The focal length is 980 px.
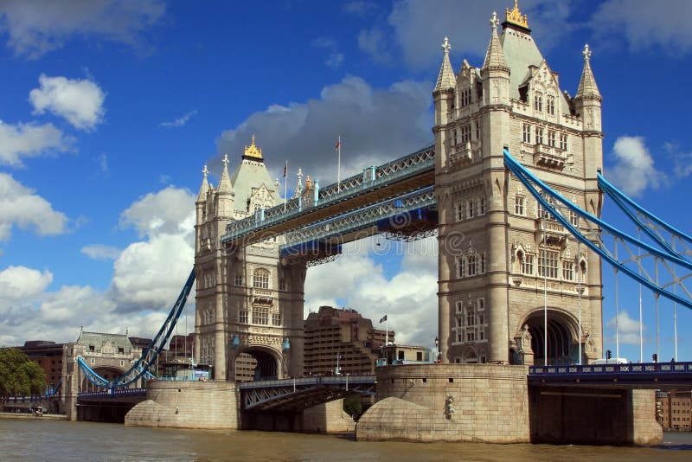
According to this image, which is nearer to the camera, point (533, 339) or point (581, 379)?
point (581, 379)

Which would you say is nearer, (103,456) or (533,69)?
(103,456)

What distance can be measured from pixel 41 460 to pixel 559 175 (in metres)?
41.5

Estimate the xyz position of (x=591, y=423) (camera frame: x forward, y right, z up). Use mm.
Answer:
(67438, 16840, -13217)

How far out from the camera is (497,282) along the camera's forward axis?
68438 mm

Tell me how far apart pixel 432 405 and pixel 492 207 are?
1519cm

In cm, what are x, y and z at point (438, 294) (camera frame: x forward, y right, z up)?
(7369, 698, -477)

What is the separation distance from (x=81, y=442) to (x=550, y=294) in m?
35.1

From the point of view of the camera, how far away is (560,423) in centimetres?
6550

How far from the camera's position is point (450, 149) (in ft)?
242

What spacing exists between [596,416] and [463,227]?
1631 centimetres

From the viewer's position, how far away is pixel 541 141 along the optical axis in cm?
7238

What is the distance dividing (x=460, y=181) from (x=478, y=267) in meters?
6.72

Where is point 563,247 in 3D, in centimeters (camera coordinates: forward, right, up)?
(7238, 1603, -118)

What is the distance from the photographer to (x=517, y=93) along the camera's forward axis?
72812 mm

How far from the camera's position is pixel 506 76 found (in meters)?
70.6

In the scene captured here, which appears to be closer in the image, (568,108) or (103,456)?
(103,456)

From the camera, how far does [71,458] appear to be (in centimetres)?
5306

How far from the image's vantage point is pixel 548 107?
73.5 meters

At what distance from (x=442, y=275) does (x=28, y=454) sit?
105 ft

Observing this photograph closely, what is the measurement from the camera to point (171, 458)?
175 ft
